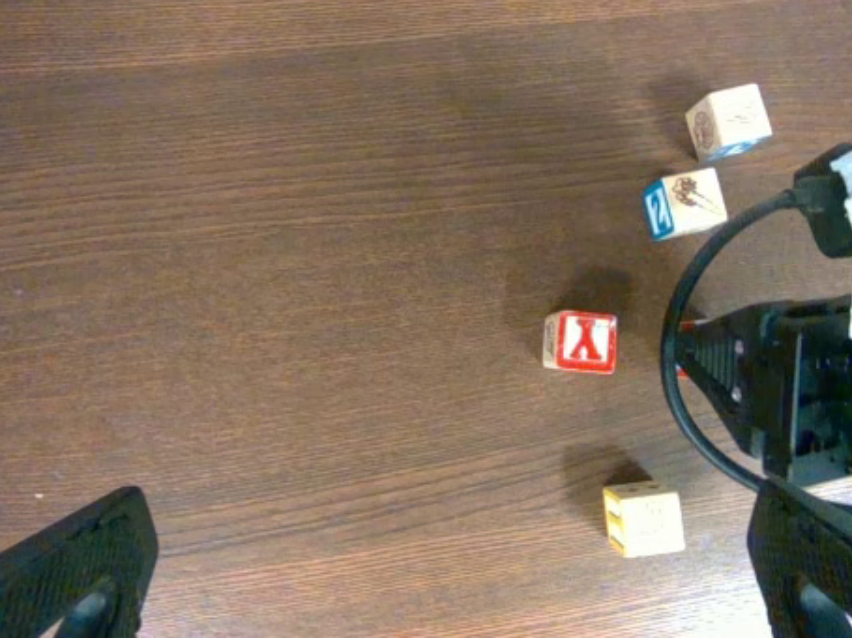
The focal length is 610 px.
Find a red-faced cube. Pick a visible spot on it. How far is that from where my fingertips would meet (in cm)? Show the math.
Where the fingertips would meet: at (450, 517), depth ≈ 9.5 cm
Red-faced cube: at (581, 332), depth ≈ 31.2 cm
Forward = object depth − fingertip depth = 31.2 − 9.5 = 21.7 cm
Right of the fingertips ≈ 6.5 cm
Down from the fingertips ≈ -1.9 cm
Straight-line distance = √(forward² + right² + down²) = √(21.7² + 6.5² + (-1.9)²) = 22.7 cm
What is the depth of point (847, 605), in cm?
7.2
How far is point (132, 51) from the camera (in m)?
0.341
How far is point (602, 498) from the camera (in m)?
0.336
